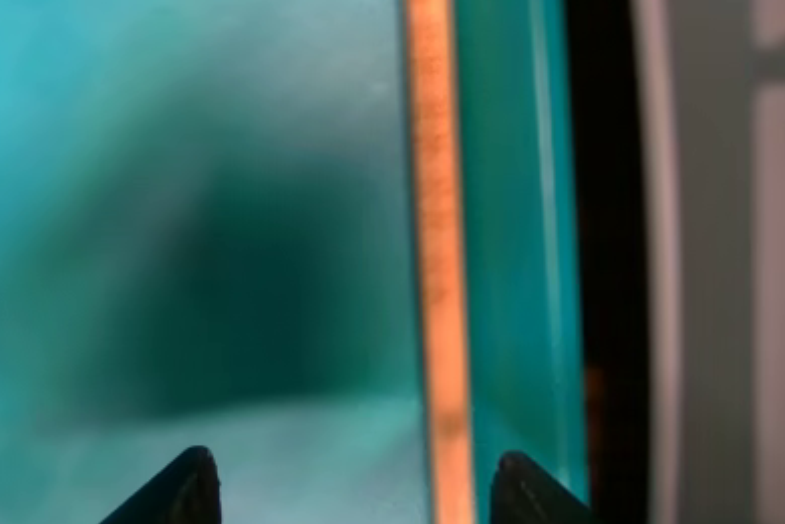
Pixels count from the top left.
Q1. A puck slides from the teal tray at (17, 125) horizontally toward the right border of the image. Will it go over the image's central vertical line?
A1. Yes

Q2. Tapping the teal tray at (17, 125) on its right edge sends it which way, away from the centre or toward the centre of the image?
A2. Away from the centre

